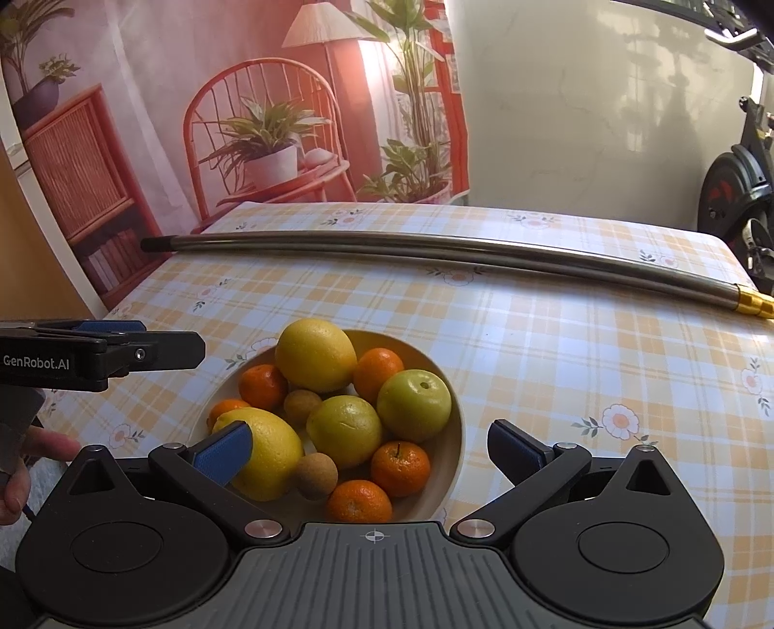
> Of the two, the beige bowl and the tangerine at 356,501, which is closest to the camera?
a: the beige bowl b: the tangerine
b
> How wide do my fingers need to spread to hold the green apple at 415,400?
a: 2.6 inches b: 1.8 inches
b
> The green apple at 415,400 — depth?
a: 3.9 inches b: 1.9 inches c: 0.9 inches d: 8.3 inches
d
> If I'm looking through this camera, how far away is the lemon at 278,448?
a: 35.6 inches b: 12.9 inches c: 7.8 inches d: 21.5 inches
c
